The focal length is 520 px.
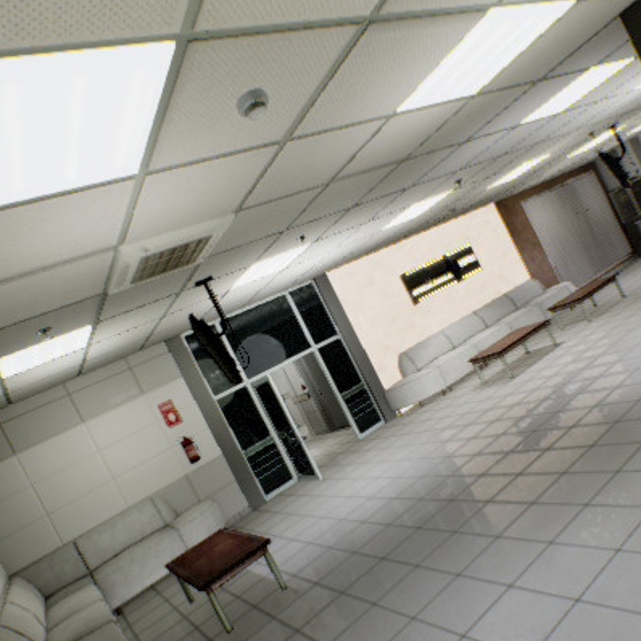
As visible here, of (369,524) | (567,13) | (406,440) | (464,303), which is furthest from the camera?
(464,303)

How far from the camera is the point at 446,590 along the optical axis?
11.8 feet

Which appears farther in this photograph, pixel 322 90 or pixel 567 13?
pixel 567 13

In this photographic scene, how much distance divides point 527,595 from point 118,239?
3601 millimetres

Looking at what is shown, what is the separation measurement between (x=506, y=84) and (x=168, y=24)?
3.60 m

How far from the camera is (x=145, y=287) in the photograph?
509 cm

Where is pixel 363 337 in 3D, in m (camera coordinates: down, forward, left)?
(0.39, 10.70, -0.88)

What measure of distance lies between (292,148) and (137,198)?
111 centimetres

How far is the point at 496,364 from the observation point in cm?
1072

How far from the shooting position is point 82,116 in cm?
221

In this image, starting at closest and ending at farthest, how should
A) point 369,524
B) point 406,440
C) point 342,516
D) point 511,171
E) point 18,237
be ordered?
point 18,237, point 369,524, point 342,516, point 406,440, point 511,171

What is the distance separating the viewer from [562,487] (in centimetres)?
429

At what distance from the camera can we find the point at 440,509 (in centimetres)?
501

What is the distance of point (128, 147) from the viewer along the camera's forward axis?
2.60m

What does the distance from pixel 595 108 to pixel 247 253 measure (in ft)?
19.1

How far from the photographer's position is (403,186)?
6.51 m

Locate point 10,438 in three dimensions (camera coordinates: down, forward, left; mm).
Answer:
(1744, 7326, 4517)

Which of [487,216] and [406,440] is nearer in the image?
[406,440]

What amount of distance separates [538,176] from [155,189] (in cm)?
1200

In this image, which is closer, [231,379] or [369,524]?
[369,524]

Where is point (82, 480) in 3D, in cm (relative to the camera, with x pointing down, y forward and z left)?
(245, 759, 361)

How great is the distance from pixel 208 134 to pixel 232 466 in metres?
6.85

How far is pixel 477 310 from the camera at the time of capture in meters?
12.3
